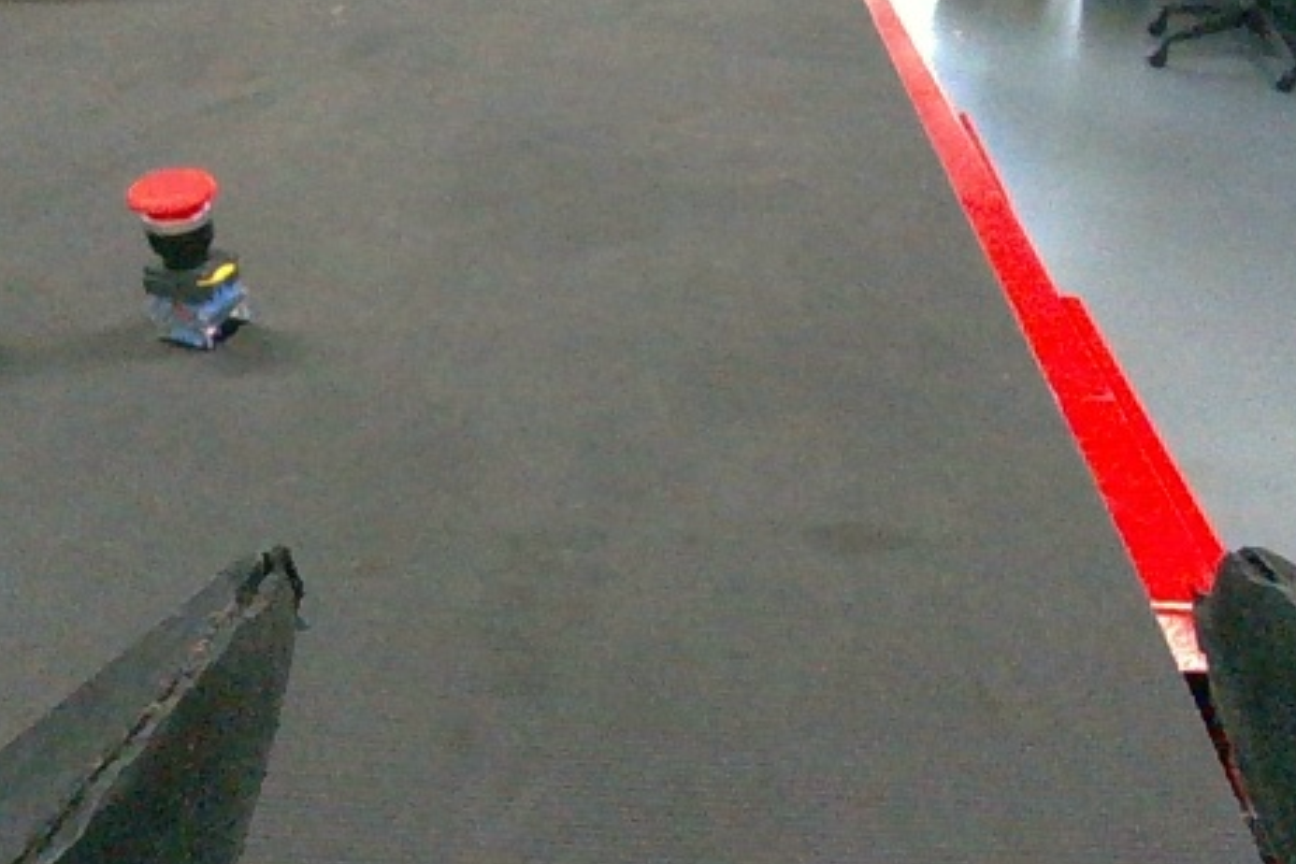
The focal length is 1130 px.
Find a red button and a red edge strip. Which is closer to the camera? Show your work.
Red button: at (175, 192), depth ≈ 50.5 cm
Red edge strip: at (1159, 520), depth ≈ 44.4 cm
Compare the depths: 44.4 < 50.5
Closer to the camera: red edge strip
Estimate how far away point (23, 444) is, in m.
0.471
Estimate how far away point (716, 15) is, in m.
1.037
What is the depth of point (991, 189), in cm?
72.3
